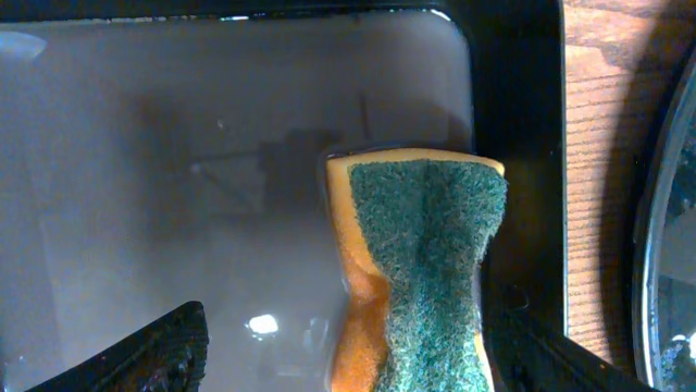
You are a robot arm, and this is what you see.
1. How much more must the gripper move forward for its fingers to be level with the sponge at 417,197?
2.4 cm
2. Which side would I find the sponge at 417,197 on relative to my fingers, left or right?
right
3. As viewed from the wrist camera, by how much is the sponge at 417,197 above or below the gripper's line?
up: 2.6 cm
